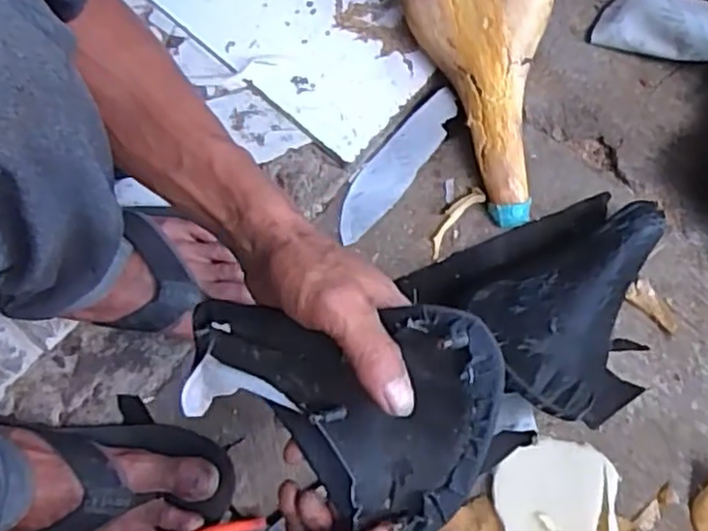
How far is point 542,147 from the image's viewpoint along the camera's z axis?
0.655 m

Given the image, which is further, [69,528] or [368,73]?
[368,73]

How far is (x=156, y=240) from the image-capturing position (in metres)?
0.627

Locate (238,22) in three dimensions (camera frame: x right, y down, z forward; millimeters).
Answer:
(-112, -239, 686)

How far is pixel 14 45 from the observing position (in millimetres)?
255

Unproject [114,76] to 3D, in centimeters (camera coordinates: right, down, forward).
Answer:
(-13.2, -10.6, 39.9)

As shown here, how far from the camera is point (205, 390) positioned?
43.1 cm

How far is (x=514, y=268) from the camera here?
0.602 meters

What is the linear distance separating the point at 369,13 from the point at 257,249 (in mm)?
382

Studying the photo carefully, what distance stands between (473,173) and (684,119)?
21.0 centimetres

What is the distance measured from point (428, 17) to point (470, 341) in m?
0.382

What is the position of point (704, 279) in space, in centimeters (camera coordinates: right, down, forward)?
(31.9, 1.3, 61.2)

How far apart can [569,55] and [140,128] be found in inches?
17.23

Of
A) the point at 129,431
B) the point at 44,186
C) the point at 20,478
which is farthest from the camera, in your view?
the point at 129,431

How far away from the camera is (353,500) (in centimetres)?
37.6

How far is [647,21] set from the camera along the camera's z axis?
2.068 feet

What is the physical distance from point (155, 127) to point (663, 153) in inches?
18.36

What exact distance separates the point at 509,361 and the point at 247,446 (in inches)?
9.54

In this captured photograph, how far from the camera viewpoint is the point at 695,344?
23.81 inches

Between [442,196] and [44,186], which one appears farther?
[442,196]

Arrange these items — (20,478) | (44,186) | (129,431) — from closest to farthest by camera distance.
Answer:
(44,186), (20,478), (129,431)

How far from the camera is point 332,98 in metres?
0.667
